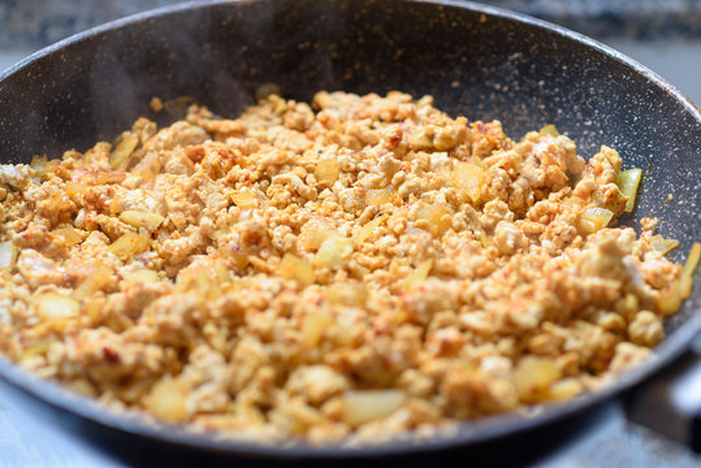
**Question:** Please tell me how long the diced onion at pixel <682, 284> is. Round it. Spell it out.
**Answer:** Three centimetres.

